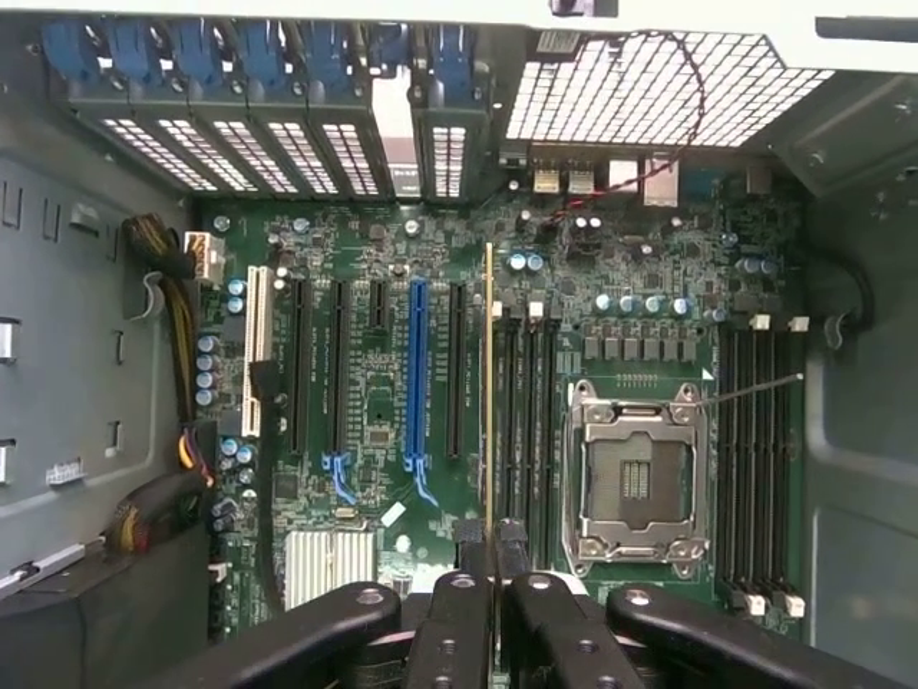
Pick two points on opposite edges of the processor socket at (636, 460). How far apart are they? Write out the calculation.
True size: about 8.3 cm
Edges: (636, 401), (636, 561)
Size in pixels = 561 - 401 = 160 px
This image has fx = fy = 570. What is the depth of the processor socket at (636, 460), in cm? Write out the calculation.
Depth = focal length * true size / size in pixels = 570 * 8.3 / 160 = 29.6 cm
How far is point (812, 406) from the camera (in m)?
0.299
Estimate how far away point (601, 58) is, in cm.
19.4
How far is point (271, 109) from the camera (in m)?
0.193
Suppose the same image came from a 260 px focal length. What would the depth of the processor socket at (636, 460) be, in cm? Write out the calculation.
Depth = focal length * true size / size in pixels = 260 * 8.3 / 160 = 13.5 cm
